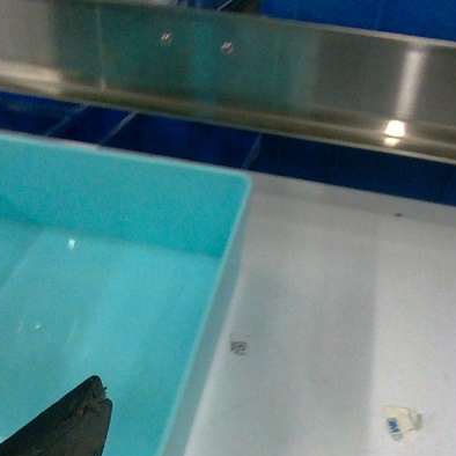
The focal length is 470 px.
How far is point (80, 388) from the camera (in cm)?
9.2
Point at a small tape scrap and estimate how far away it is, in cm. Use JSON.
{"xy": [402, 420], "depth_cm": 35.0}
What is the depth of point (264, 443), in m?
0.335
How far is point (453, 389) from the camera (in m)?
0.370
